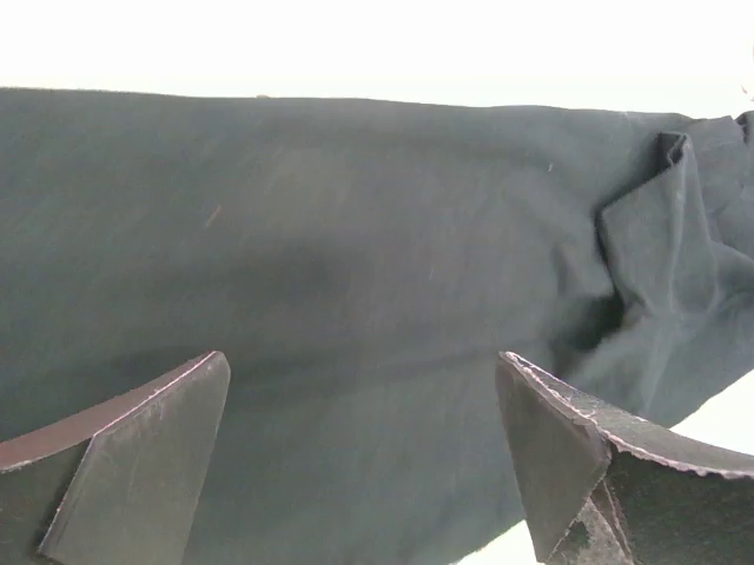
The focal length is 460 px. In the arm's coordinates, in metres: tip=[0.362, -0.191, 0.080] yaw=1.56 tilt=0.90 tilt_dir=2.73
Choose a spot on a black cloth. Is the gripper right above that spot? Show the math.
Black cloth: pixel (362, 247)
Where the gripper would land: (299, 335)
Gap right in the image ≈ 0.031 m
Gap up in the image ≈ 0.039 m
Image right, in the arm's axes = (cos(yaw), sin(yaw)) = (cos(1.56), sin(1.56)) = (0.011, 1.000)
Image up, in the arm's axes = (-sin(yaw), cos(yaw)) = (-1.000, 0.011)
Move = gap right * image right + gap up * image up = 0.031 * (0.011, 1.000) + 0.039 * (-1.000, 0.011) = (-0.039, 0.031) m
New position = tip + move = (0.362, -0.191) + (-0.039, 0.031) = (0.323, -0.160) m
Length of the move = sqrt((-0.039)^2 + 0.031^2) = 0.050 m
Lined up (within 0.02 m)? 0.050 >= 0.02, so no
